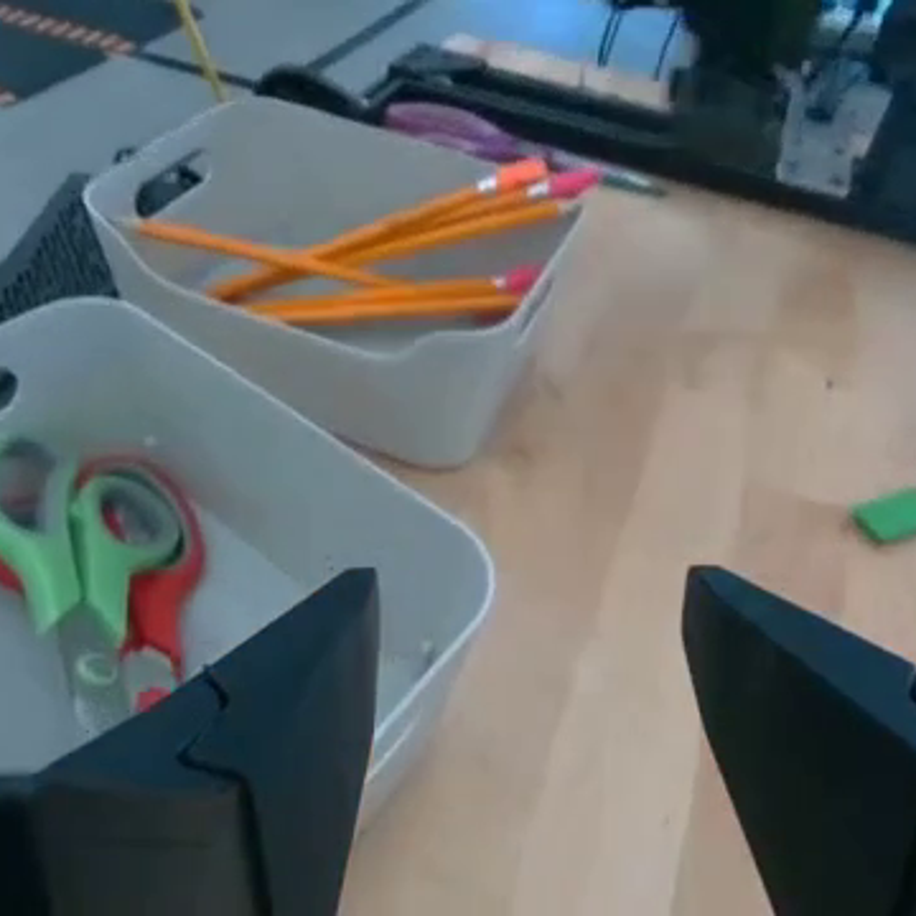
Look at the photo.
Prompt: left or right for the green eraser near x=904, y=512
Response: right

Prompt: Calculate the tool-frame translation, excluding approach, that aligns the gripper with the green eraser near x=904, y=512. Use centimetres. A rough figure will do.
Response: right 19, down 9

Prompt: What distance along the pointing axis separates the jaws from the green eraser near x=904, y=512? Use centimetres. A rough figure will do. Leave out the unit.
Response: 25

